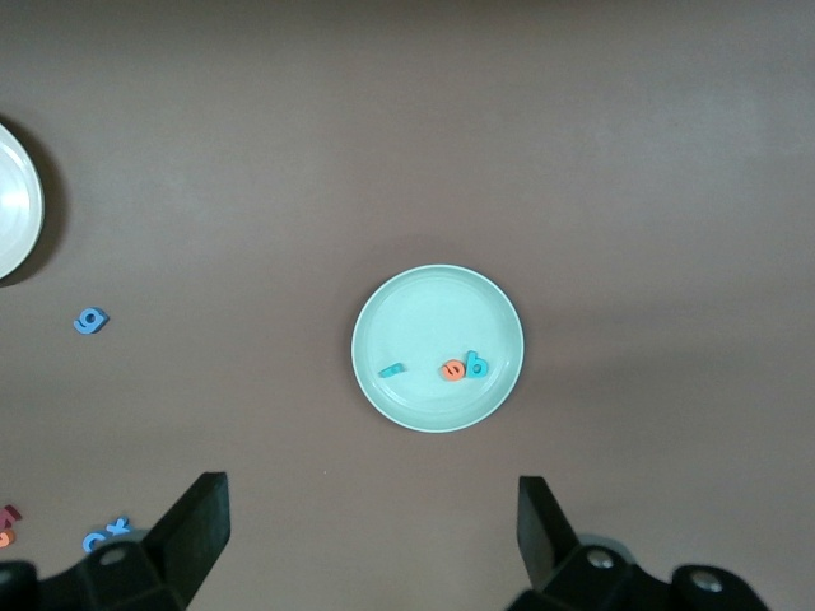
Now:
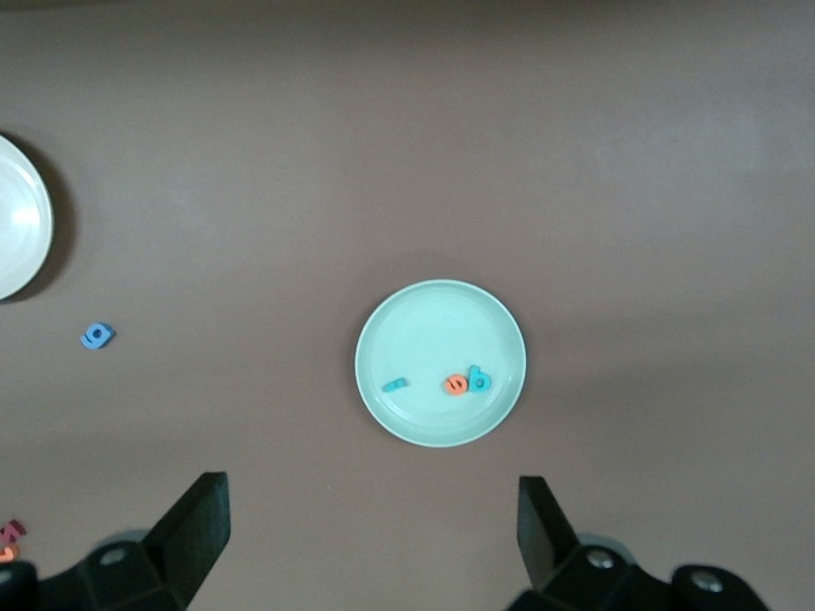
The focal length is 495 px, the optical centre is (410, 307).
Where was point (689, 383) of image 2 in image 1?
[686, 369]
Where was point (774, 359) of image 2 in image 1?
[772, 345]
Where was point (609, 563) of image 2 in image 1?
on the gripper
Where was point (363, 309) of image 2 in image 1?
[360, 294]
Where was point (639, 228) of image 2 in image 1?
[639, 213]
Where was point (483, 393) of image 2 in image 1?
[480, 379]
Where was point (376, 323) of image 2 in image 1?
[373, 309]
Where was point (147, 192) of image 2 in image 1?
[139, 175]
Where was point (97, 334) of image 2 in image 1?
[90, 318]
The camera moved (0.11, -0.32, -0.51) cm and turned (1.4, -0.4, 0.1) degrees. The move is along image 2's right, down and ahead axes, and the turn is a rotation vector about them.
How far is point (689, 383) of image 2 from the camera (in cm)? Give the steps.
Match in image 1: (686, 369)
Lens distortion: small
With the camera's turn undone = (686, 369) rotated by (-1.4, 0.4, -0.1) degrees = (692, 381)
Disparity in x = 692 - 689 = 3 px, too small to triangulate
Depth by eye: about 60.8 cm
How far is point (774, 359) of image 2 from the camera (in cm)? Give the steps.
Match in image 1: (772, 345)
Lens distortion: small
With the camera's turn undone = (772, 345) rotated by (-1.4, 0.4, -0.1) degrees = (778, 357)
Disparity in x = 778 - 774 = 4 px, too small to triangulate
Depth by eye: about 60.7 cm
